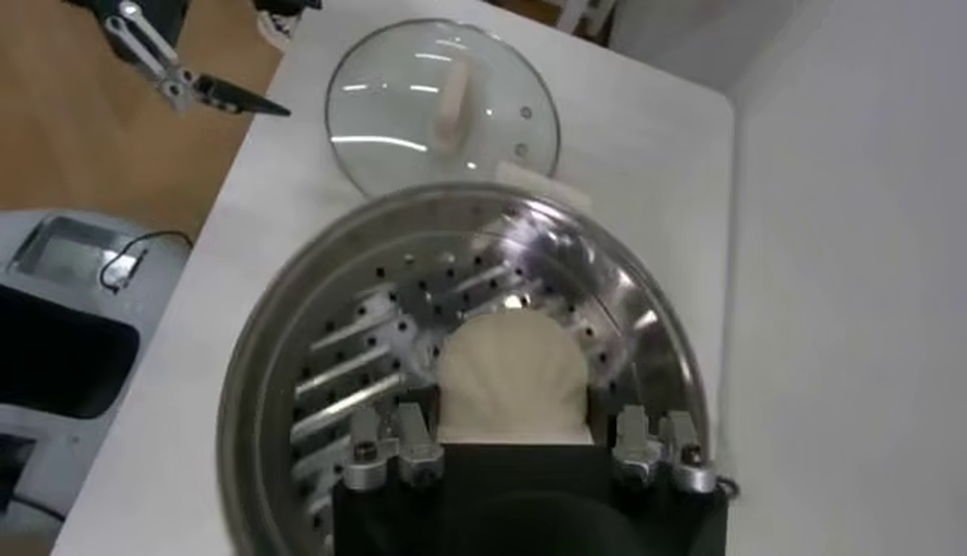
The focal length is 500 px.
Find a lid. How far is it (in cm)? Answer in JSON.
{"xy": [441, 109], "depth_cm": 52.5}
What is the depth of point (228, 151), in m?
1.305
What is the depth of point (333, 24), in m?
0.611
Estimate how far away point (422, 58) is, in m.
0.617
